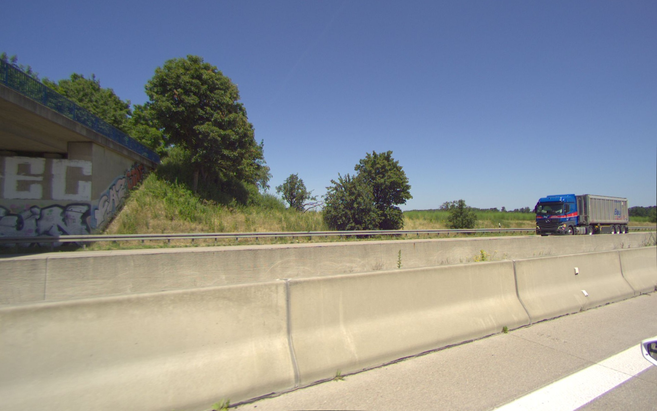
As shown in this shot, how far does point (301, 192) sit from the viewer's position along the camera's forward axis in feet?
218

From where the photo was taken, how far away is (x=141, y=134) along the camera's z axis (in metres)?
43.5

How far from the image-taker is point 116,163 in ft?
78.4

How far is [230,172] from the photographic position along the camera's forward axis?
40.6 meters

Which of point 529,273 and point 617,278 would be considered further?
point 617,278

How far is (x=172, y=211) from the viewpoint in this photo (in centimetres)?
2467

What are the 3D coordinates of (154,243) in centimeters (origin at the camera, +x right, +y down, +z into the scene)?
(-998, 193, 1904)

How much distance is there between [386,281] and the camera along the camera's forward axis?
363 centimetres

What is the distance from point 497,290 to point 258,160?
4988cm

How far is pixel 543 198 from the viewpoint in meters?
33.2

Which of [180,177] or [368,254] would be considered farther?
[180,177]

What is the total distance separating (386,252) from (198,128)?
2907 centimetres

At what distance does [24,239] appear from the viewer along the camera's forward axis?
16456mm

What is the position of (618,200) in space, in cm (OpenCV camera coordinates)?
(3151, -82, 3696)

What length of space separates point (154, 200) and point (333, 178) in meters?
16.0

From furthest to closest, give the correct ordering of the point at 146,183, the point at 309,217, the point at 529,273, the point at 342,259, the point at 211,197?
the point at 309,217 → the point at 211,197 → the point at 146,183 → the point at 342,259 → the point at 529,273

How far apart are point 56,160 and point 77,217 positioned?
131 inches

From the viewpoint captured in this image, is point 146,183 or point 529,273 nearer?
point 529,273

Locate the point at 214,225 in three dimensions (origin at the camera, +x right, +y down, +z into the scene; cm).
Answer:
(-878, 127, 2528)

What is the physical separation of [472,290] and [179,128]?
32.7m

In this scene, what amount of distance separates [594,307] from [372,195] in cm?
3004

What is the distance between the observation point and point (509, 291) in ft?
15.5

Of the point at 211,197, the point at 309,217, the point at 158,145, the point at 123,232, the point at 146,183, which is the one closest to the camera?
the point at 123,232
